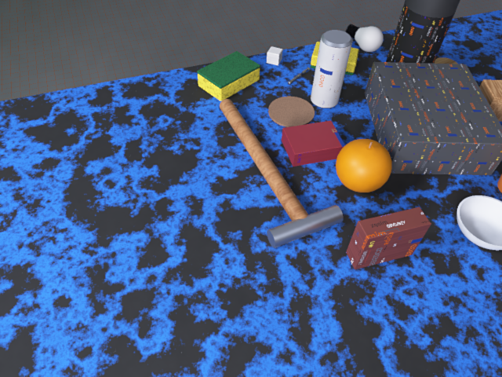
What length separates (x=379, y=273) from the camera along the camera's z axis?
22.38 inches

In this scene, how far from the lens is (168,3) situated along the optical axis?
2.95m

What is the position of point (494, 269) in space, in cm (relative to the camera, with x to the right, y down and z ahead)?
(33.7, 11.1, 57.9)

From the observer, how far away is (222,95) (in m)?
0.79

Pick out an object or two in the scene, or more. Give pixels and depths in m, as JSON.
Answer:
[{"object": "bulb", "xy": [366, 37], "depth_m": 0.887}, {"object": "bowl", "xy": [481, 221], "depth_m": 0.627}]

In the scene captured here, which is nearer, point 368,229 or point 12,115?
point 368,229

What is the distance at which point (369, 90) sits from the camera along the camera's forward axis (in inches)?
31.35

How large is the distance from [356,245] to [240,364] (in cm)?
20.9

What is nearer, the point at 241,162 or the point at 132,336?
the point at 132,336

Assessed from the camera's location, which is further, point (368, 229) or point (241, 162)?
point (241, 162)

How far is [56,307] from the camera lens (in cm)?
52.3

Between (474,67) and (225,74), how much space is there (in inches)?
21.29

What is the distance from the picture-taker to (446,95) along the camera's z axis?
0.71 metres

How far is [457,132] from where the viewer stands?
65.2cm

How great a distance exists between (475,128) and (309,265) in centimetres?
34.9

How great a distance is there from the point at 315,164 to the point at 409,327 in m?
0.29

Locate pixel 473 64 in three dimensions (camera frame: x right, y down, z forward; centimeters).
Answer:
(48.0, -26.7, 90.4)

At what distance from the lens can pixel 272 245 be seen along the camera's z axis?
0.59 meters
